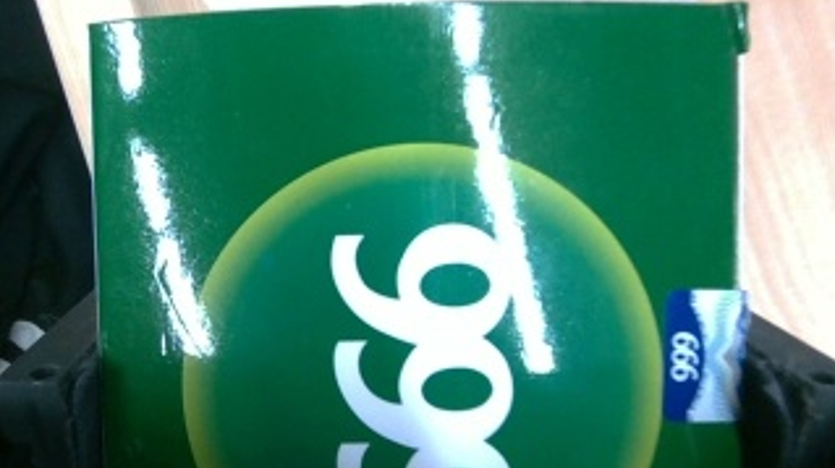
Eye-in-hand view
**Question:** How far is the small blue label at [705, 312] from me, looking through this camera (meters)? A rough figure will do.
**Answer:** It's about 0.07 meters away.

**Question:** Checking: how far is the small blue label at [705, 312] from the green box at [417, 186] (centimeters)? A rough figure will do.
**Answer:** The distance is about 4 centimeters.

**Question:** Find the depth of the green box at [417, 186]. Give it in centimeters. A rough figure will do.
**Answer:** Approximately 7 centimeters.

